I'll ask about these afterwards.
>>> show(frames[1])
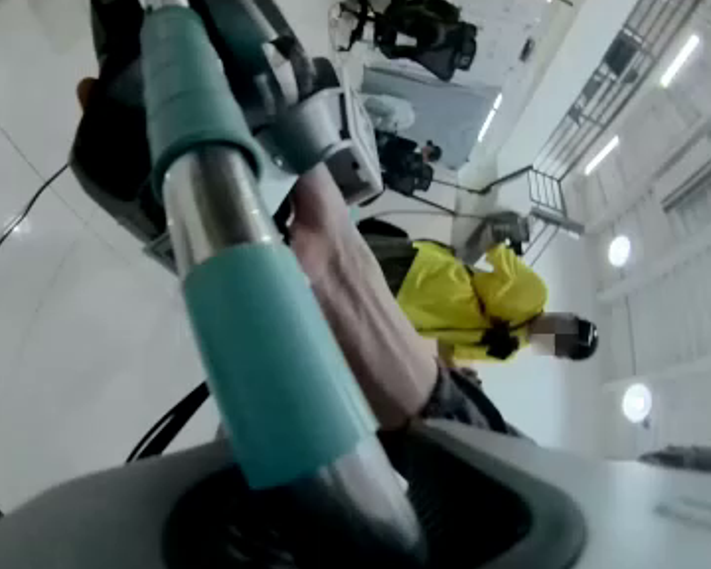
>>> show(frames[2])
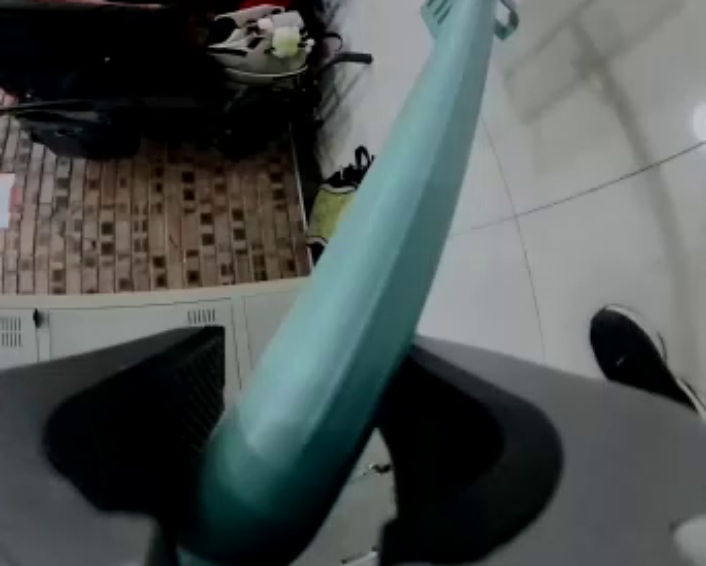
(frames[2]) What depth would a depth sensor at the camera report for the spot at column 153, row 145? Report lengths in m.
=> ~0.92 meters
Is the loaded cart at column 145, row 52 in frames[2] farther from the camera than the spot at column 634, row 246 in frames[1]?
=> no
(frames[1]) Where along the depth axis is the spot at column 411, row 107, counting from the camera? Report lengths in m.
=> ~3.52 meters
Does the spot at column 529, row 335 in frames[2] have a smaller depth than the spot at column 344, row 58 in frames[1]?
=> yes
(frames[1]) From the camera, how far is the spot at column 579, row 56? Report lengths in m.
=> ~2.65 meters
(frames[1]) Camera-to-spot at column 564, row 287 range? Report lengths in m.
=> ~4.34 meters
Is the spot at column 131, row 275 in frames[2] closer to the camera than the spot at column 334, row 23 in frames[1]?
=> yes
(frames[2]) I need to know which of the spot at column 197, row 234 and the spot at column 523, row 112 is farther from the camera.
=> the spot at column 197, row 234
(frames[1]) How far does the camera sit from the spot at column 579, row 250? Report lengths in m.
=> ~4.66 meters
